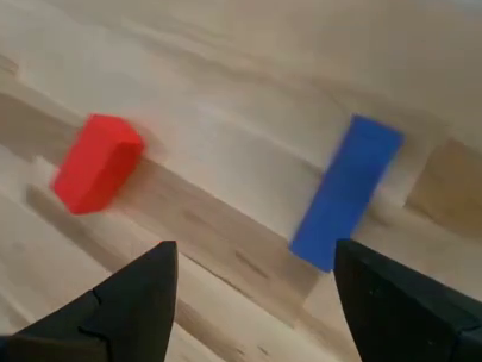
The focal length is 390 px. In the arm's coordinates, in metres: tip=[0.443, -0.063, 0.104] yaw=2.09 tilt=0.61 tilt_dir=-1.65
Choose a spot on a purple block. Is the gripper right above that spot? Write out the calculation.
Purple block: at (348, 193)
Spot straight below the gripper: (337, 222)
Error right in the picture ≈ 0.005 m
Error up in the picture ≈ 0.015 m
Picture right, in the arm's axes = (cos(yaw), sin(yaw)) = (cos(2.09), sin(2.09)) = (-0.496, 0.868)
Picture up, in the arm's axes = (-sin(yaw), cos(yaw)) = (-0.868, -0.496)
Move = error right × picture right + error up × picture up = 0.005 × (-0.496, 0.868) + 0.015 × (-0.868, -0.496) = (-0.015, -0.003) m
Target = tip + move = (0.443, -0.063) + (-0.015, -0.003) = (0.428, -0.066) m
Distance to move = √((-0.015)² + (-0.003)²) = 0.015 m
Lined up (within 0.02 m)? 0.015 < 0.02, so yes
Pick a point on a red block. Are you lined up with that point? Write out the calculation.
Red block: at (99, 162)
Spot straight below the gripper: (337, 222)
Error right in the picture ≈ -0.137 m
Error up in the picture ≈ 0.031 m
Picture right, in the arm's axes = (cos(yaw), sin(yaw)) = (cos(2.09), sin(2.09)) = (-0.496, 0.868)
Picture up, in the arm's axes = (-sin(yaw), cos(yaw)) = (-0.868, -0.496)
Move = error right × picture right + error up × picture up = -0.137 × (-0.496, 0.868) + 0.031 × (-0.868, -0.496) = (0.041, -0.134) m
Target = tip + move = (0.443, -0.063) + (0.041, -0.134) = (0.484, -0.197) m
Distance to move = √(0.041² + (-0.134)²) = 0.140 m
Lined up (within 0.02 m)? 0.140 ≥ 0.02, so no
